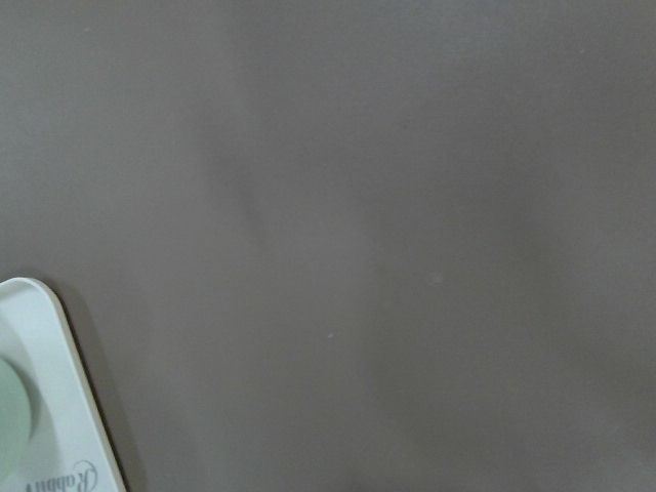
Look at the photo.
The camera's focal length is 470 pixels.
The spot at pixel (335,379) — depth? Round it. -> About 32 cm.
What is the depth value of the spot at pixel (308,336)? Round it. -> That's 32 cm.
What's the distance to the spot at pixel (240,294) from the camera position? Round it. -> The spot at pixel (240,294) sits about 33 cm away.
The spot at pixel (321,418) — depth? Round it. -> 32 cm from the camera.
